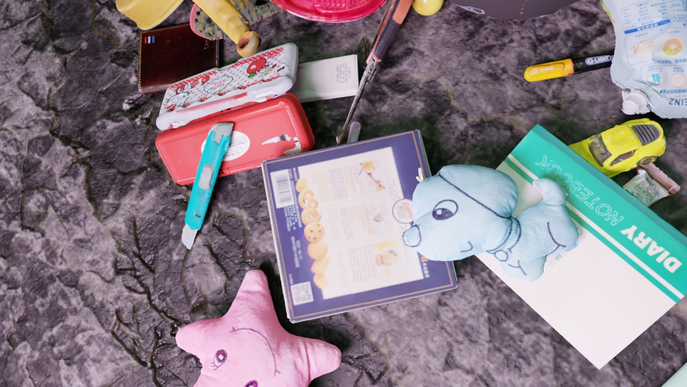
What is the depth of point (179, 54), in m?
0.670
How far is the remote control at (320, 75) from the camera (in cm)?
62.0
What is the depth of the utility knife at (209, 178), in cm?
59.9
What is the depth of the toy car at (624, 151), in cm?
50.6
